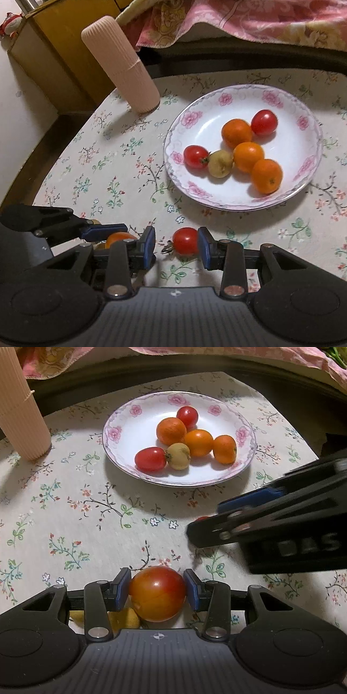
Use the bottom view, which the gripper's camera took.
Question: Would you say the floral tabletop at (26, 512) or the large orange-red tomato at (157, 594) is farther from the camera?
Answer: floral tabletop

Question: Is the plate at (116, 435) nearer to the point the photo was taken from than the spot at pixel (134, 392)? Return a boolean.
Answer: True

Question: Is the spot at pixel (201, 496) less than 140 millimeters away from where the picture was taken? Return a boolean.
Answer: False

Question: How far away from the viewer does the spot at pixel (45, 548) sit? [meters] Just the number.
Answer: 0.173

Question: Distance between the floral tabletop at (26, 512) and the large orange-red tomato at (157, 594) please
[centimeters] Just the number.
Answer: 18.7

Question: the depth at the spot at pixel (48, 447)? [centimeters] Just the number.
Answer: 23.5

